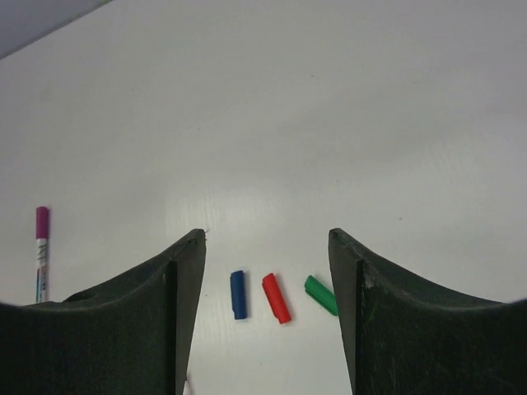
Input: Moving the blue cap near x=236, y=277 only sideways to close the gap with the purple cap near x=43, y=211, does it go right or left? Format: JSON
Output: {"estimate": "left"}
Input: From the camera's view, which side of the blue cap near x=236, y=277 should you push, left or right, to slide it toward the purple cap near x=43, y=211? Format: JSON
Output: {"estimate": "right"}
